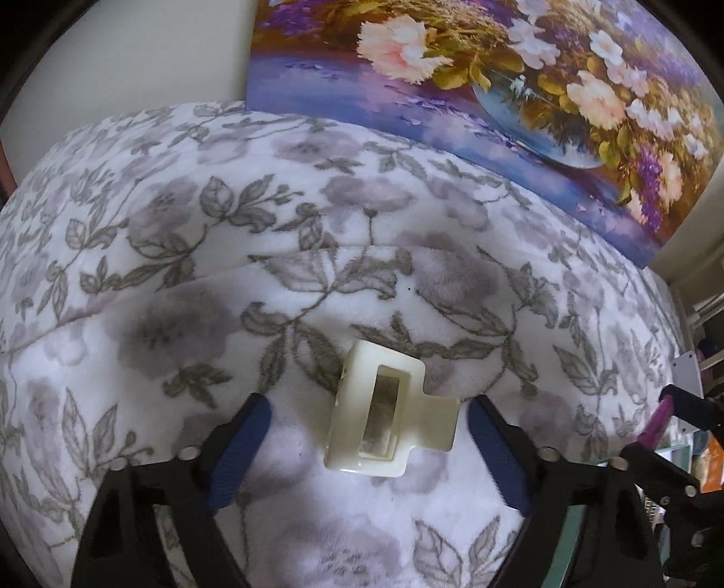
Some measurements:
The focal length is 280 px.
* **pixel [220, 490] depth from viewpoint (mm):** 61
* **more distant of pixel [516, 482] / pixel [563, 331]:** pixel [563, 331]
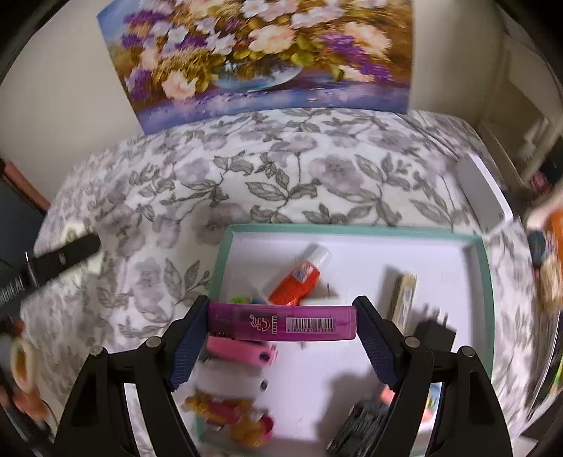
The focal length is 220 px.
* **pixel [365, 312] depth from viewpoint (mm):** 94
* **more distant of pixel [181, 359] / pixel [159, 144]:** pixel [159, 144]
